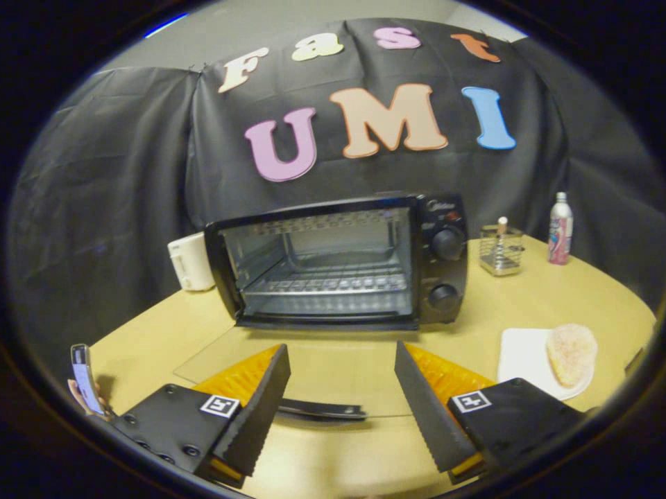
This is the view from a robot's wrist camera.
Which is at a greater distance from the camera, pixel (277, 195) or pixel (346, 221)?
pixel (277, 195)
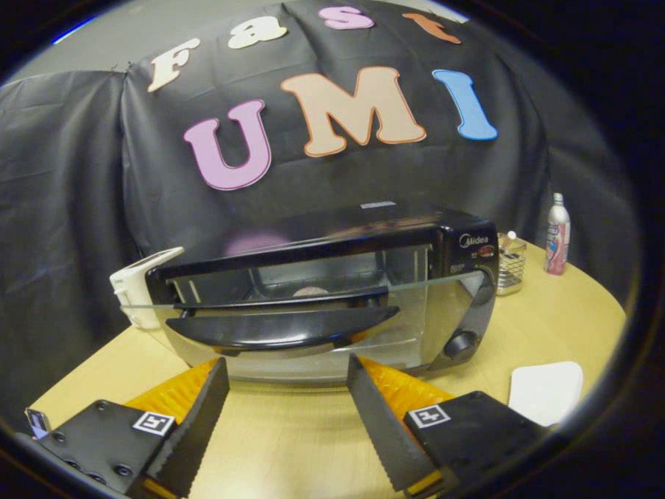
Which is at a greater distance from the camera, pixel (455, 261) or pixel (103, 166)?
pixel (103, 166)
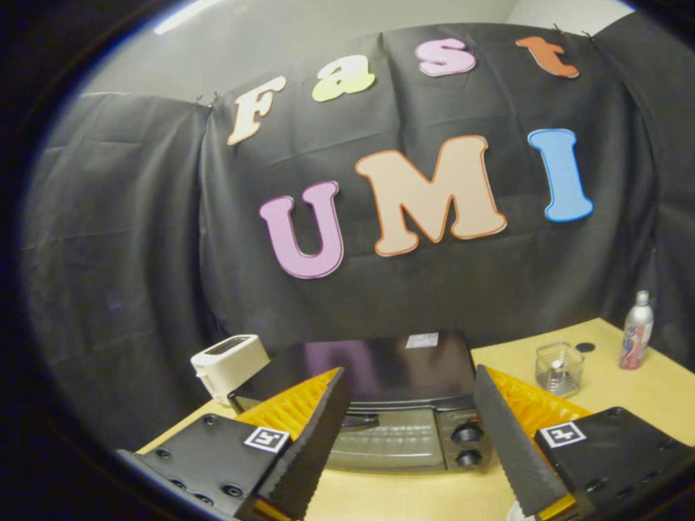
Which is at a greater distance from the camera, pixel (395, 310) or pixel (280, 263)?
pixel (280, 263)
